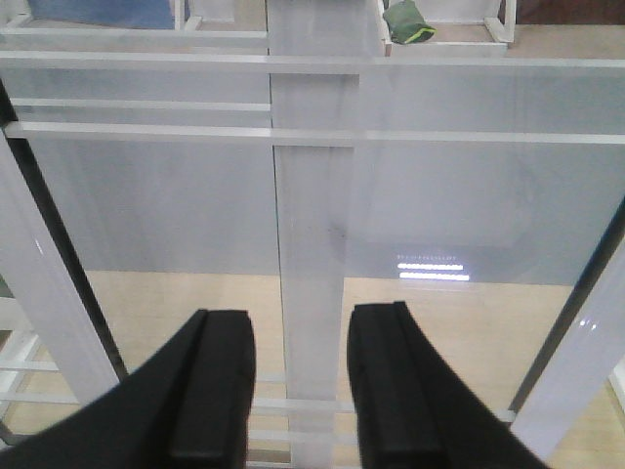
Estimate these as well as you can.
- How far apart, point to point, are pixel (305, 26) and pixel (466, 446)? (in inches) No need to be exact. Leave out the unit.
= 15
- I want to know how far the white stile at pixel (312, 293) is from the camera. (in inches) No need to be exact. Leave out the unit.
= 25
- What's the length of the vector from pixel (377, 453) to pixel (310, 223)? (in inches) No need to be exact. Leave out the unit.
= 19
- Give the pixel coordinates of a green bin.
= not found
